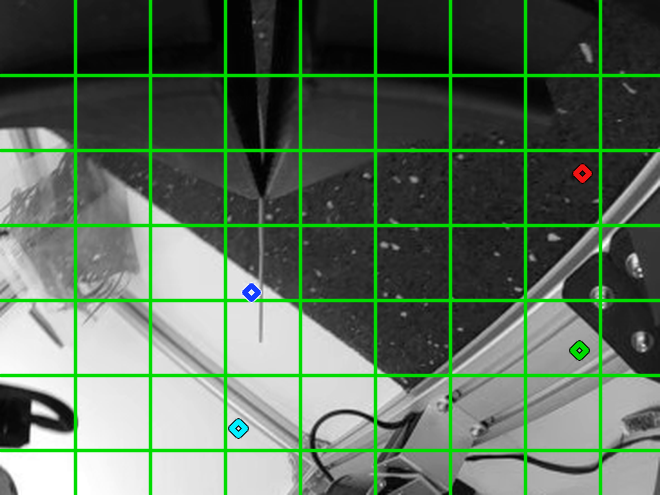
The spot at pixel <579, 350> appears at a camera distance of 9 inches.
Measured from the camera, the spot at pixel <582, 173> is 7 inches away.
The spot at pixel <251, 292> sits 18 inches from the camera.
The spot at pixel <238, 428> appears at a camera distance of 26 inches.
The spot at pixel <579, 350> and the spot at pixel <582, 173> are 4 inches apart.
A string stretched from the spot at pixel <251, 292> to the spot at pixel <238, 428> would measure 14 inches.
